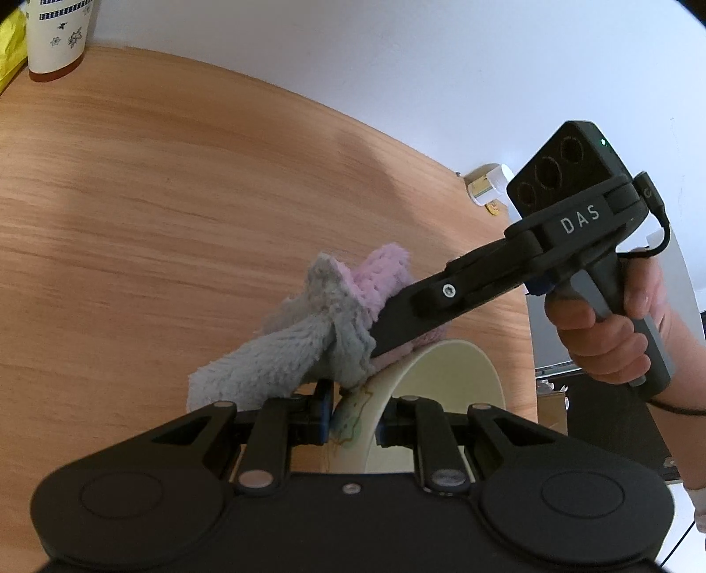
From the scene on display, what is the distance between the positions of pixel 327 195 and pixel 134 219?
7.83 inches

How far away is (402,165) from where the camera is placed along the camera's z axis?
0.437 metres

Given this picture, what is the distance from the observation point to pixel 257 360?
113 mm

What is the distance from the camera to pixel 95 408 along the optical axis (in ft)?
0.581

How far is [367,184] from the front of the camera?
1.269 feet

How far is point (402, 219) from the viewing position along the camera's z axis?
0.407 meters

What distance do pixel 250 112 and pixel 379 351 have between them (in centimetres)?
33.0

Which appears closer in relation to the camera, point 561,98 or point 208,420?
point 208,420

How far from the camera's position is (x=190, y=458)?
0.214ft

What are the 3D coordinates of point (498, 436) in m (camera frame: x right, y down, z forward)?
(0.036, 0.030, 0.079)

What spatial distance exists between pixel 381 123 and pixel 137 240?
0.353 metres

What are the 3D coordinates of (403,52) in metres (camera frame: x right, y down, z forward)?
(0.053, -0.312, 0.303)

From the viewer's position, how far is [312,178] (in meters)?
0.339

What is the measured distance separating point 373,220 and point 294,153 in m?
0.119

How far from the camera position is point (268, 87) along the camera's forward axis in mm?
331

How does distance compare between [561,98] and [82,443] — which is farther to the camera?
[561,98]

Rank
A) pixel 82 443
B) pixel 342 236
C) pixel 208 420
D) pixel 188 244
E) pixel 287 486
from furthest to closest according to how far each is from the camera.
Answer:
pixel 342 236
pixel 188 244
pixel 82 443
pixel 208 420
pixel 287 486
